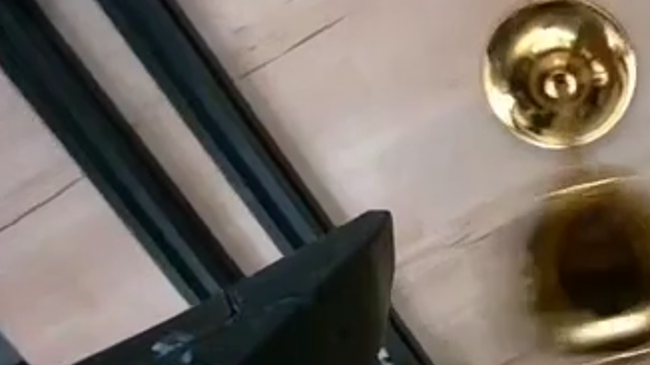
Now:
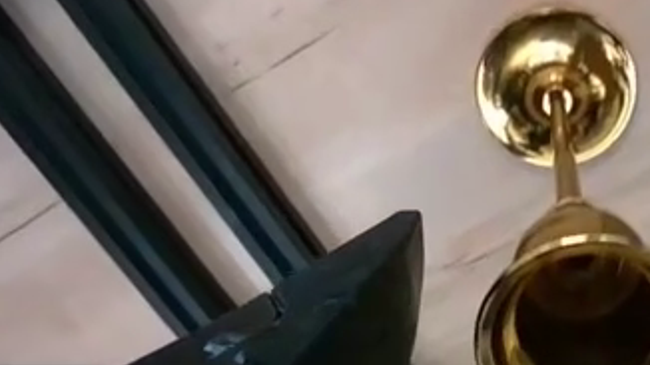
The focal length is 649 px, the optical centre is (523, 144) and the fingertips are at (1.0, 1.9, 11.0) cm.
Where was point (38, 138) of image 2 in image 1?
[63, 116]
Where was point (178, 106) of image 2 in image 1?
[197, 88]
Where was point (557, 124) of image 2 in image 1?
[560, 108]
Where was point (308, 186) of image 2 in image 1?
[319, 166]
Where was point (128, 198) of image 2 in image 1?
[147, 176]
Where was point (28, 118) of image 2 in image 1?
[55, 96]
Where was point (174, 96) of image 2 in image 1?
[193, 78]
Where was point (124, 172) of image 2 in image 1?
[143, 151]
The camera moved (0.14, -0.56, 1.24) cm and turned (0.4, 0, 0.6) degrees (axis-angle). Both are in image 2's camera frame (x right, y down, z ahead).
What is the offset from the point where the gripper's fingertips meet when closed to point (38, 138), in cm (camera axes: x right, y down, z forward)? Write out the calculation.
Same point in image 1: (63, 116)
Lens distortion: small
Without the rotation = (63, 116) rotated by (-0.4, 0, -0.6) degrees = (63, 125)
Parallax in x = 63 - 38 = 25 px
Pixels from centre = 63 - 523 = -460 px
Depth = (focal length × move right - pixels from centre × move ahead) / parallax = (649 × 0.14 - (-460) × 1.24) / 25 = (90.86 - (-570.4)) / 25 = 661.26 / 25 = 26.5 cm
Right of the camera ≈ -20.1 cm
Down from the camera ≈ -0.3 cm
From the fingertips = (right, down, depth) - fingertips = (-20.1, -0.3, 26.5) - (1.0, 1.9, 11.0) = (-21.1, -2.2, 15.5) cm
Is that point where the fingertips would close? no
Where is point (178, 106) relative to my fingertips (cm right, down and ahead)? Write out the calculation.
Same point in image 1: (197, 88)
Lens distortion: small
Without the rotation = (197, 88) rotated by (-0.4, 0, -0.6) degrees = (197, 96)
Parallax in x = 197 - 178 = 19 px
Pixels from centre = 197 - 523 = -326 px
Depth = (focal length × move right - pixels from centre × move ahead) / parallax = (649 × 0.14 - (-326) × 1.24) / 19 = (90.86 - (-404.24)) / 19 = 495.1 / 19 = 26.1 cm
Right of the camera = (x - centre x) × depth / focal length = (178 - 523) × 26.1 / 649 = -13.9 cm
Down from the camera = (y - centre y) × depth / focal length = (106 - 144) × 26.1 / 649 = -1.5 cm
From the fingertips = (right, down, depth) - fingertips = (-13.9, -1.5, 26.1) - (1.0, 1.9, 11.0) = (-14.9, -3.4, 15.1) cm
Is that point where the fingertips would close? no
